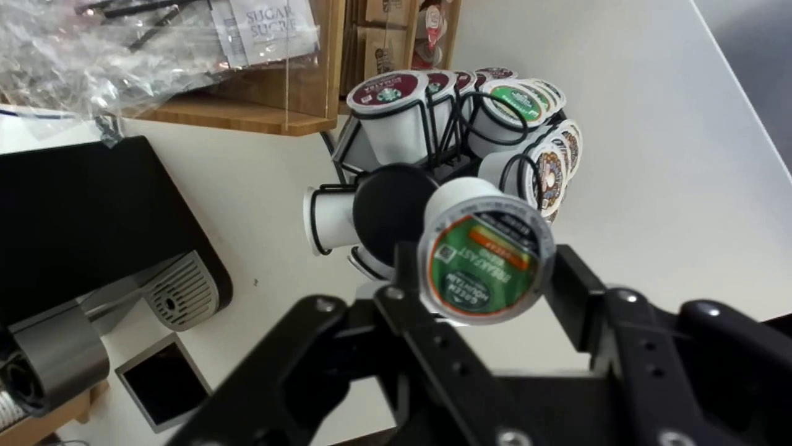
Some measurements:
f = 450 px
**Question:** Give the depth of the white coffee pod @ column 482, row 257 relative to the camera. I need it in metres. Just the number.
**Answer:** 0.160

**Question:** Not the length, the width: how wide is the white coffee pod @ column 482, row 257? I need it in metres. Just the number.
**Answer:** 0.048

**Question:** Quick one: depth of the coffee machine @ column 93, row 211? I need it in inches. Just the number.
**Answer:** 26.4

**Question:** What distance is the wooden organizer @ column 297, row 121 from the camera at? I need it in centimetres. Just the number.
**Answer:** 33.5

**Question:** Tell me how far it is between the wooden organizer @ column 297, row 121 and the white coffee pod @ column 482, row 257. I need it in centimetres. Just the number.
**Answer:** 22.2

